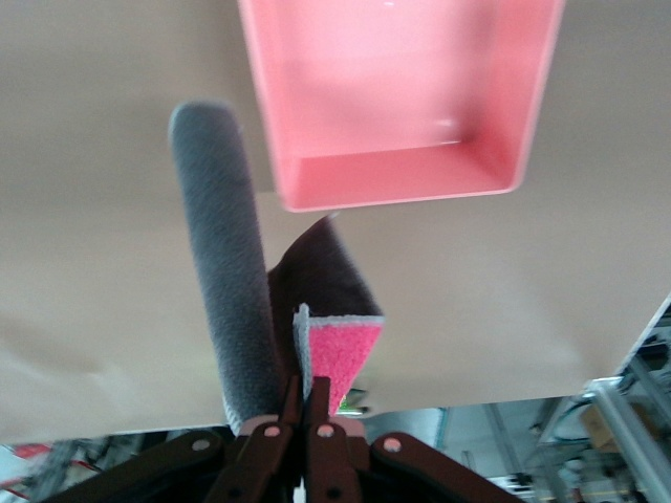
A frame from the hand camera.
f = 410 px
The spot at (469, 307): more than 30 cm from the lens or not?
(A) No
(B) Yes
B
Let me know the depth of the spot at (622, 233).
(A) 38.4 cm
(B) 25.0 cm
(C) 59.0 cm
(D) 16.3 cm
C
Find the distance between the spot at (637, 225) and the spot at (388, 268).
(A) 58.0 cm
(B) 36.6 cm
B
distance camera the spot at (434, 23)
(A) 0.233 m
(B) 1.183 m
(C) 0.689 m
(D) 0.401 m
D
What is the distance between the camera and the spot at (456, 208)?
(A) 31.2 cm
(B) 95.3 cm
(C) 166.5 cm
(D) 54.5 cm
D
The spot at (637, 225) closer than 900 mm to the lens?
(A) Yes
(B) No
A
